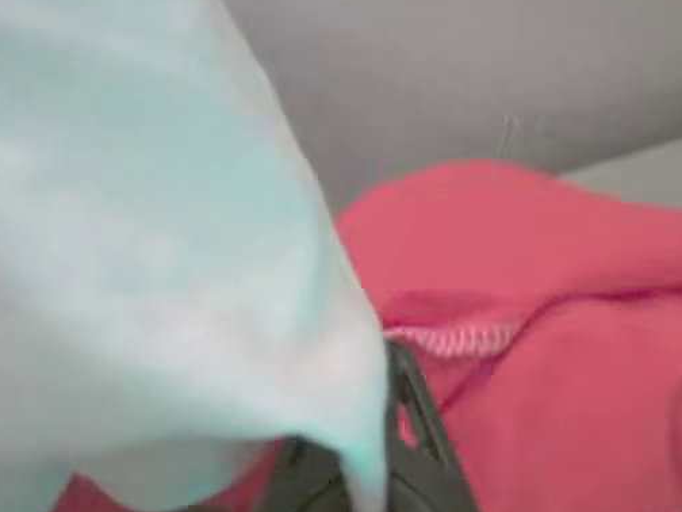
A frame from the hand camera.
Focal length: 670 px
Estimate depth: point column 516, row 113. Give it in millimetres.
It's roughly 563 mm from the lens.
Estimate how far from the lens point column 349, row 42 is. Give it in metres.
0.685 m from the camera.
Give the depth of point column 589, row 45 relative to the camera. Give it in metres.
Looks like 0.650 m.
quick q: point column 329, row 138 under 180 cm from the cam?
Yes
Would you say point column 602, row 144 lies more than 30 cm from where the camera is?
Yes
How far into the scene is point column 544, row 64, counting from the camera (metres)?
Roughly 0.610 m from the viewpoint.
